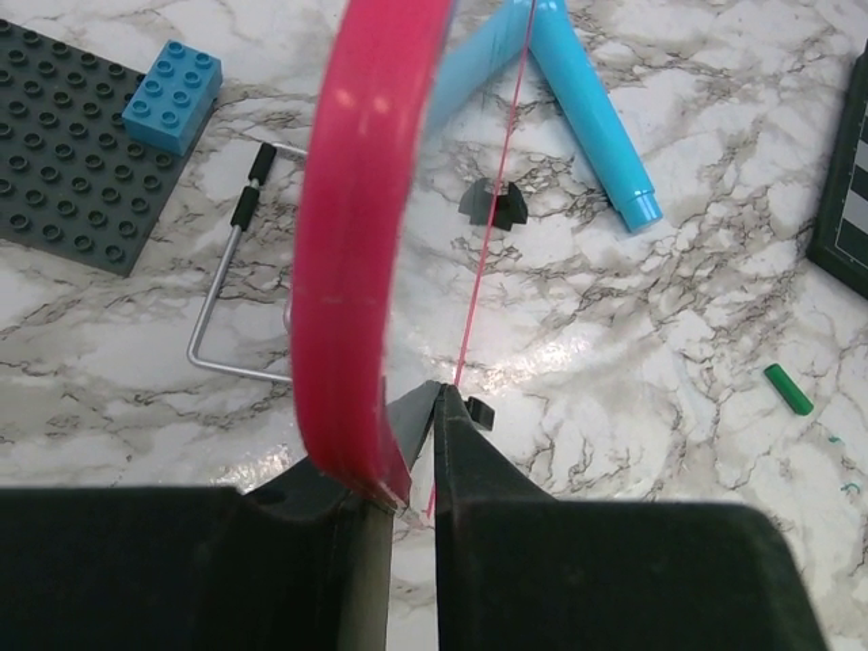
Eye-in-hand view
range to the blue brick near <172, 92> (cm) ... 30.2
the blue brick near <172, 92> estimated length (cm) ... 6.4
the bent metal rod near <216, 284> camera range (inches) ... 12.1
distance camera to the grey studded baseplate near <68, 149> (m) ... 0.298
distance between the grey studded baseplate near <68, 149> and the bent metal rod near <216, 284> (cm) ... 11.1
